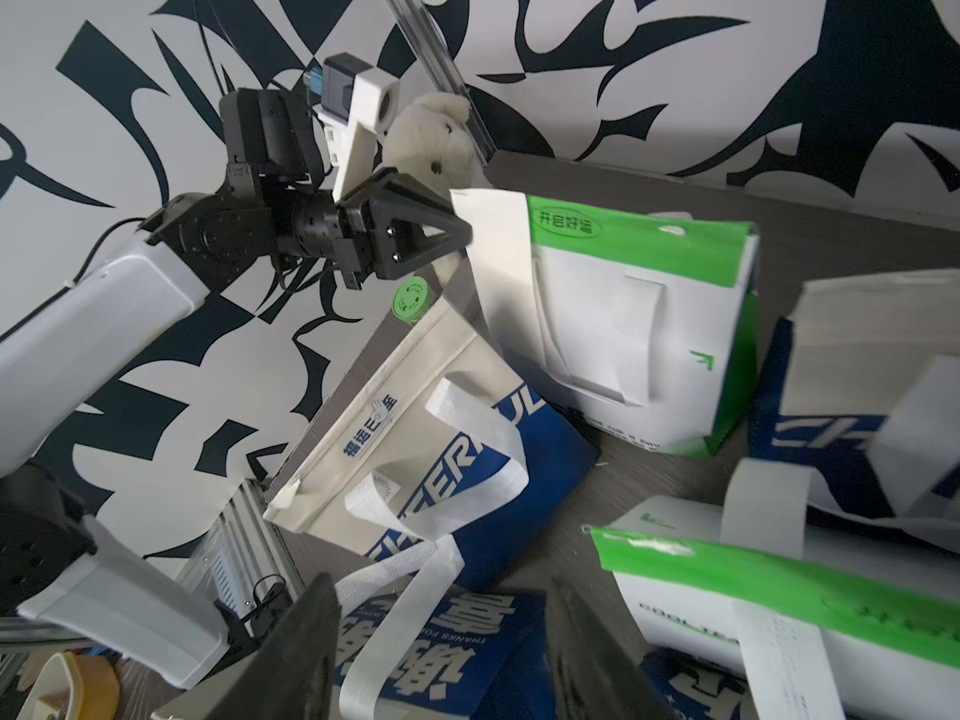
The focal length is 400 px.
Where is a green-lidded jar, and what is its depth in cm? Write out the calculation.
Pixel: (411, 303)
Edges: (399, 319), (425, 281)
Size in pixels = √((425 − 399)² + (319 − 281)²) = 46 px
Physical size ≈ 6.6 cm
Depth = focal length × physical size / size in pixels = 400 × 6.6 / 46 = 57.4 cm
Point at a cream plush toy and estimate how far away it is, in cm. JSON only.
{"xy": [428, 146], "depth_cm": 46.9}
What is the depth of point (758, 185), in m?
0.460
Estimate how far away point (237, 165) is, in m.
0.319
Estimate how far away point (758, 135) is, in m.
0.418
